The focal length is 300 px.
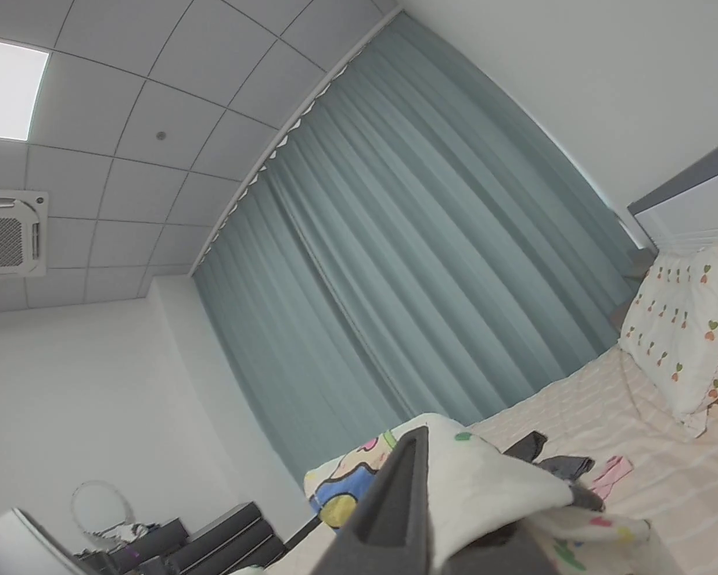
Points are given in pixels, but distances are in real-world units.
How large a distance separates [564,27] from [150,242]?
3.226m

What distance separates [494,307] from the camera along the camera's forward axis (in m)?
1.534

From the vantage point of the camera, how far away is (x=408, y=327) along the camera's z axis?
1.840 meters

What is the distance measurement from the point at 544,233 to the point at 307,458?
2.570m

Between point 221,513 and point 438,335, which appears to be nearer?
point 438,335

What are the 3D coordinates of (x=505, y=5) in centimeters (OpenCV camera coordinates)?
(38.7, -84.2, 59.9)

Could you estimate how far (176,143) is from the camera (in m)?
1.913

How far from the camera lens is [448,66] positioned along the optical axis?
60.83 inches

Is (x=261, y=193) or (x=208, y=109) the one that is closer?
(x=208, y=109)

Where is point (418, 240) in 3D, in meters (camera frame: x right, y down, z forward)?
(0.352, -0.277, 1.757)

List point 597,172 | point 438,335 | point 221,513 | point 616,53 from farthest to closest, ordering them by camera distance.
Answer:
1. point 221,513
2. point 438,335
3. point 597,172
4. point 616,53

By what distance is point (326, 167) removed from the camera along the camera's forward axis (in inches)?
83.44

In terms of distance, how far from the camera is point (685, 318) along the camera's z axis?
1.420 feet

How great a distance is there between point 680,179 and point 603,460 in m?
0.689

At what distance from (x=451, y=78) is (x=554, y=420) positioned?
6.246ft

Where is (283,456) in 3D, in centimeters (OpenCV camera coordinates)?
(-75.9, 157.8, 267.7)

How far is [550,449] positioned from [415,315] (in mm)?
1155

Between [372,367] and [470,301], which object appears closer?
[470,301]

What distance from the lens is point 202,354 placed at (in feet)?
9.496

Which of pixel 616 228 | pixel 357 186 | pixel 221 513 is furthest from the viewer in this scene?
pixel 221 513

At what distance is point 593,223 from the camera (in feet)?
4.047

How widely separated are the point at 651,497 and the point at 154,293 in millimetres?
3809

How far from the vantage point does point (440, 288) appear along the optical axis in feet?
5.590
